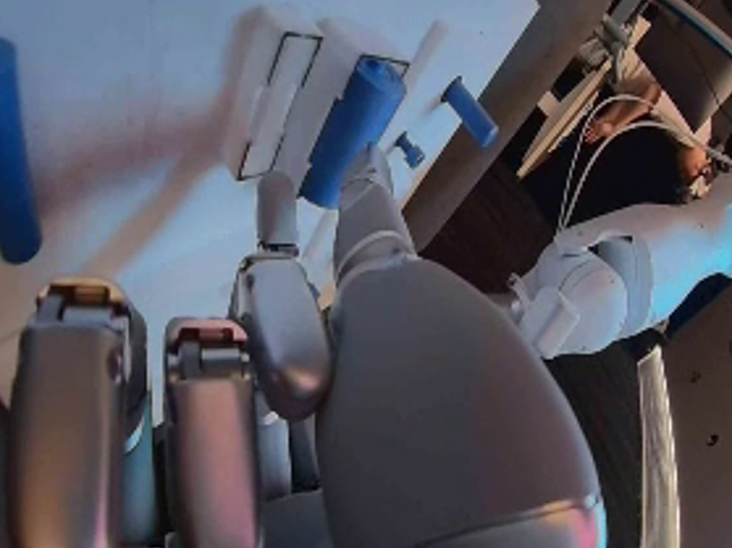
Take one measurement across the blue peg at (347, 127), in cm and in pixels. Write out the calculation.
Physical size ~ 2.1 cm
Opposite edges: (329, 118), (375, 143)
Size in the image = sqrt((375 - 329)**2 + (143 - 118)**2) = 52 px
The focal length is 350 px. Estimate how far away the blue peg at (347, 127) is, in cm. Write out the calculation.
Depth = focal length * physical size / size in the image = 350 * 2.1 / 52 = 14.1 cm
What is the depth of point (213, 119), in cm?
12.0
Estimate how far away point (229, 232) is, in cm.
18.1
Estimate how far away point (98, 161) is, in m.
0.09
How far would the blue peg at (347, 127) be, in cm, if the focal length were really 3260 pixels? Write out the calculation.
Depth = focal length * physical size / size in the image = 3260 * 2.1 / 52 = 131.7 cm
